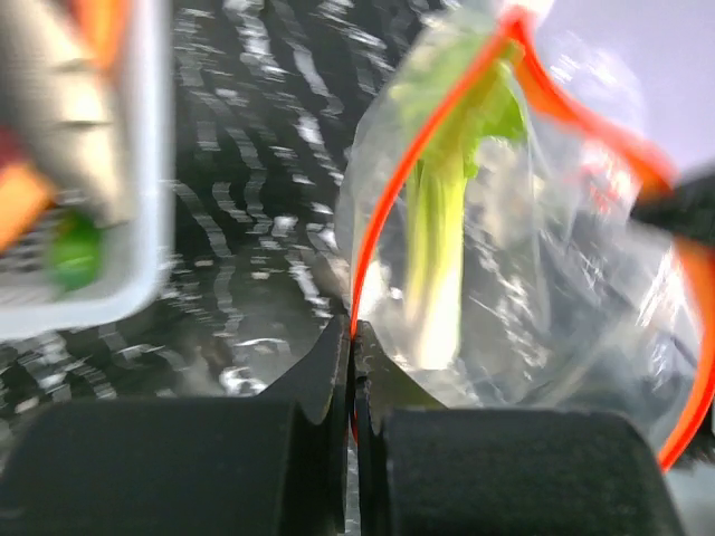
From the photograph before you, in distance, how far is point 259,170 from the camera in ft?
1.323

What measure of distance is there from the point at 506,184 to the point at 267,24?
299 mm

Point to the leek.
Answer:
(438,246)

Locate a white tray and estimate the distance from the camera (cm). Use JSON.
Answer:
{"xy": [145, 166], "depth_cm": 26.0}

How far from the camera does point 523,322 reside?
520mm

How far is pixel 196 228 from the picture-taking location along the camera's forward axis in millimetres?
368

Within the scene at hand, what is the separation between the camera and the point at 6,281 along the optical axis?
11.81 inches

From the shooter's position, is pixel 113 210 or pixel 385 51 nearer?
pixel 113 210

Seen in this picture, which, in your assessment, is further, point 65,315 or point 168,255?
point 168,255

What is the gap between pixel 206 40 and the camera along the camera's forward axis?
0.401 m

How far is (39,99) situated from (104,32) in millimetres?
71

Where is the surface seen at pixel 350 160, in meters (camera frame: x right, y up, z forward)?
(-0.009, 0.116, 0.450)

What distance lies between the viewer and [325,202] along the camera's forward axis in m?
0.428

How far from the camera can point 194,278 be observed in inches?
14.22

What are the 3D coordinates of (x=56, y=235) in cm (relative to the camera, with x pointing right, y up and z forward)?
(-18.7, 2.3, 26.6)

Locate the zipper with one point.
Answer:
(374, 218)

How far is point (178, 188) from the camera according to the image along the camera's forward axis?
368 mm

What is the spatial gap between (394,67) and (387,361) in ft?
1.546

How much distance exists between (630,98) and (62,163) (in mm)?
643

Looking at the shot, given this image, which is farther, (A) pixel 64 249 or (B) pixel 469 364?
(B) pixel 469 364
